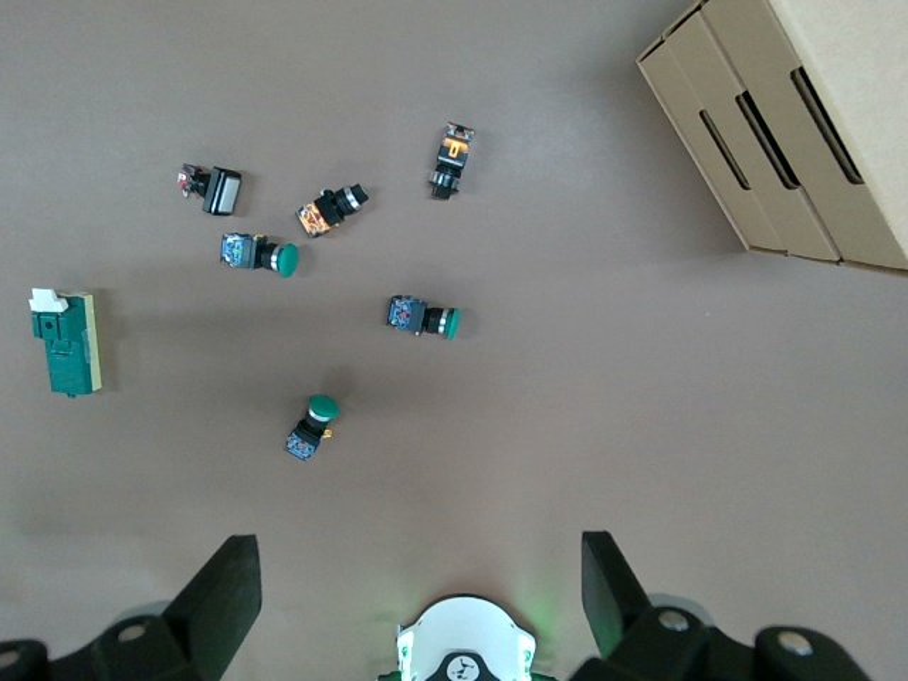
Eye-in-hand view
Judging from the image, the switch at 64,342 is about 0.128 metres long.
